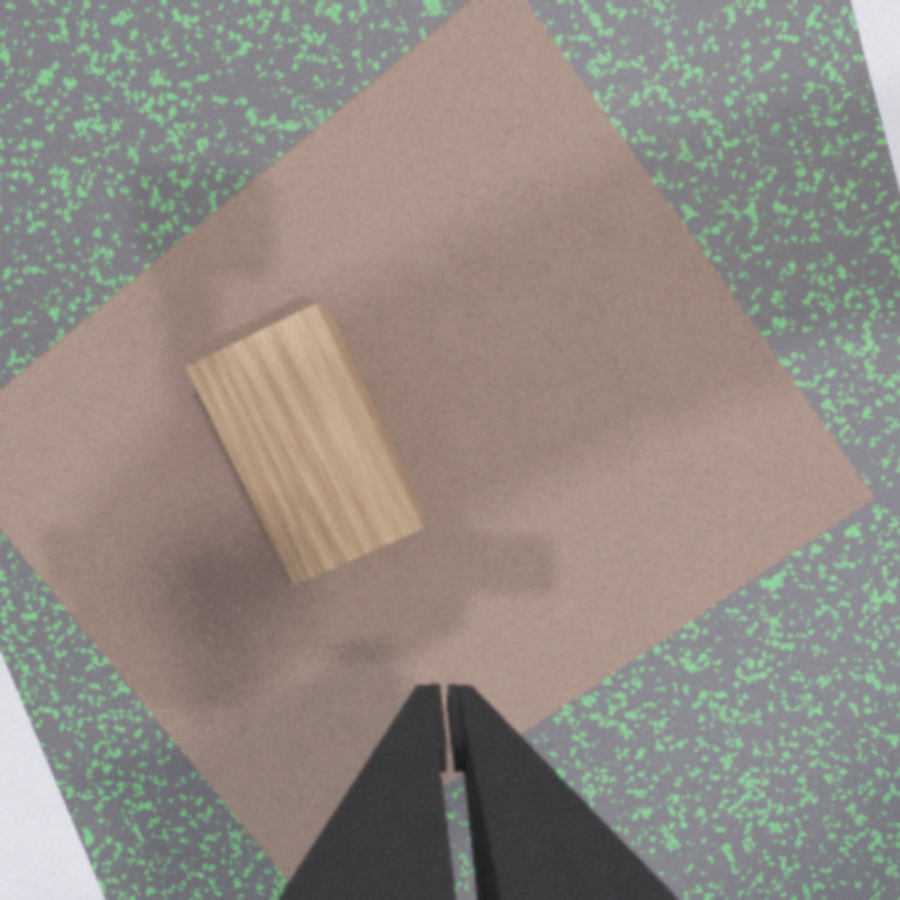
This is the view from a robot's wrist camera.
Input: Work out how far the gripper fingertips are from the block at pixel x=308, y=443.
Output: Roughly 0.072 m.
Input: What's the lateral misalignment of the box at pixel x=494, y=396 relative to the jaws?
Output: Right 0.020 m.
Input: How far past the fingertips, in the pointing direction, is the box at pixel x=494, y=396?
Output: Roughly 0.089 m.
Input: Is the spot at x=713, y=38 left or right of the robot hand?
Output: Right.
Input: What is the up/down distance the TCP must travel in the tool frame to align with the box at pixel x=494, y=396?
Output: Up 0.030 m.
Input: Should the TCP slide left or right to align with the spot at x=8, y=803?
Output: Left.
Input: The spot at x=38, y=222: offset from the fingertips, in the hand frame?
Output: Left 0.125 m, up 0.075 m, forward 0.138 m.
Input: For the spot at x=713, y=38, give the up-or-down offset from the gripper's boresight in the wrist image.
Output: Up 0.128 m.
